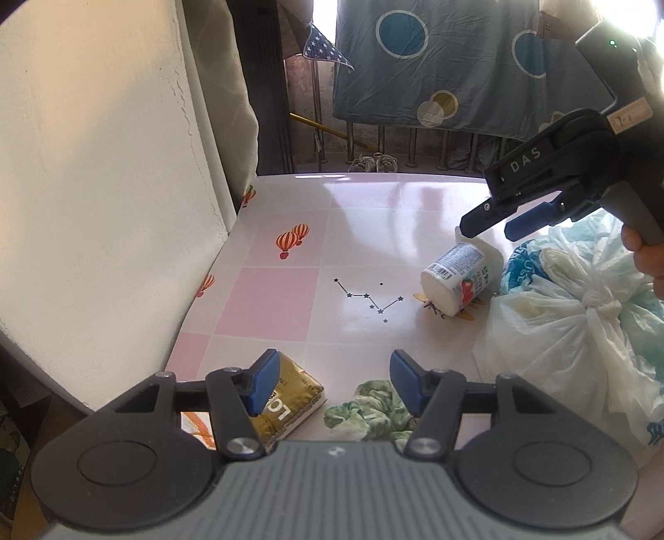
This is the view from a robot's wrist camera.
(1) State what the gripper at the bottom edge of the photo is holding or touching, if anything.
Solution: Nothing is held between its jaws.
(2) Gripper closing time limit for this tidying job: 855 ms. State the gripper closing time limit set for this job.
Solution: 855 ms
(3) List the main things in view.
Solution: A white container, a gold packet, a crumpled green item, a knotted plastic bag, a handheld gripper and a patterned curtain are in view around a pink and white tabletop.
(4) Is the distance from the camera to pixel (289, 374) smaller than the distance from the camera to the glossy table @ (374, 208)? (yes/no)
Solution: yes
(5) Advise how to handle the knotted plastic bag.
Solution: Grip it gently by the knot and lift slowly so the thin plastic doesn't tear.
(6) How far away does pixel (144, 423) sit from the point where this was shot?
Solution: 60 mm
(7) Depth-wise, which is further back, pixel (91, 174) or pixel (239, 359)?
Solution: pixel (239, 359)
